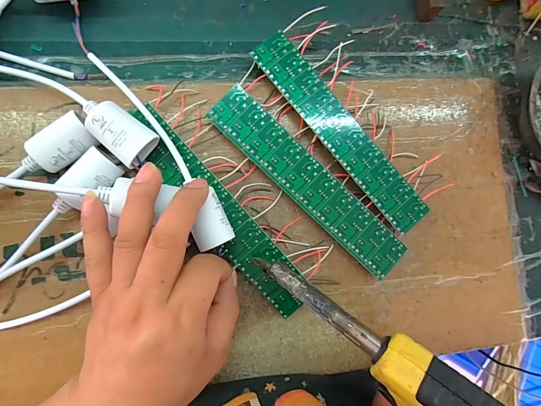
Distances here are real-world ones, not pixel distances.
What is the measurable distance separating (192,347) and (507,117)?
1.171 feet

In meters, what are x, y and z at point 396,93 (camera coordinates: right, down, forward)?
(0.120, -0.104, 0.292)

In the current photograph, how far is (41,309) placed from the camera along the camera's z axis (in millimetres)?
236

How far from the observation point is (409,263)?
283 millimetres

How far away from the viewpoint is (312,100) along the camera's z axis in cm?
26.4

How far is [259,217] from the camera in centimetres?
26.3

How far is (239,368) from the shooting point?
10.03 inches

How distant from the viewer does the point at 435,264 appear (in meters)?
0.287

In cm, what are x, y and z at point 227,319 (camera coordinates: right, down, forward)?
(-3.1, 8.2, 21.7)

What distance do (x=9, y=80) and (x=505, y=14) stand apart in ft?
1.541

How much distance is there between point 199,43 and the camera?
0.889ft

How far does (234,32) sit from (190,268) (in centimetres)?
21.4

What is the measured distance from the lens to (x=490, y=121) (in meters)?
0.304

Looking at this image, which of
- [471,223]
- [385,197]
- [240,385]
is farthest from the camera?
[471,223]

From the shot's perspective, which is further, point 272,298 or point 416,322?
point 416,322

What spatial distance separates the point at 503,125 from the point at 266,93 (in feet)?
0.787

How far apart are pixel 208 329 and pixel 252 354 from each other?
0.070 m

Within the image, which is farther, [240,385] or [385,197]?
[385,197]

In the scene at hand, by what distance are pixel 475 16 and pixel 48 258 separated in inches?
17.88

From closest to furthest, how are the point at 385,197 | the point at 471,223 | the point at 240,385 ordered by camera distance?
the point at 240,385, the point at 385,197, the point at 471,223

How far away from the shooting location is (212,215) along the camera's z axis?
8.73 inches

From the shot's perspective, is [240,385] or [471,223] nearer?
[240,385]

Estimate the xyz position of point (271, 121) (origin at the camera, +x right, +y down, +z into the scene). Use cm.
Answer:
(0.1, -6.9, 25.7)
